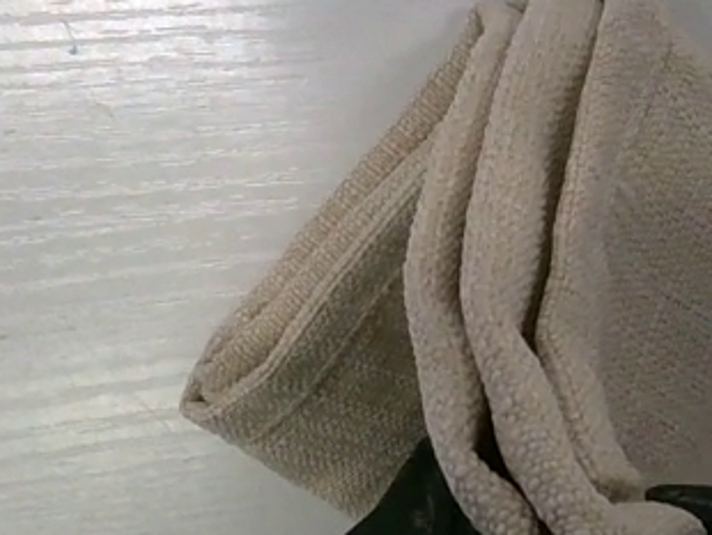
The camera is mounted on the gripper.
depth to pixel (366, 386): 14.2 centimeters
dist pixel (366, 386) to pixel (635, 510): 6.7 centimeters
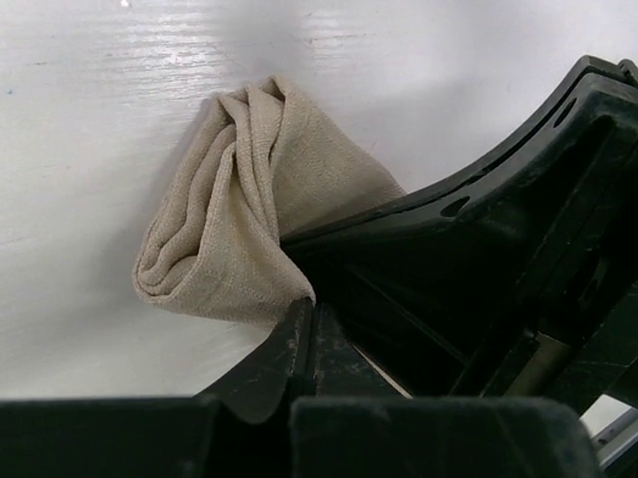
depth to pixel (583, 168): 10.2 centimeters
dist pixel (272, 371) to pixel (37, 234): 9.8 centimeters
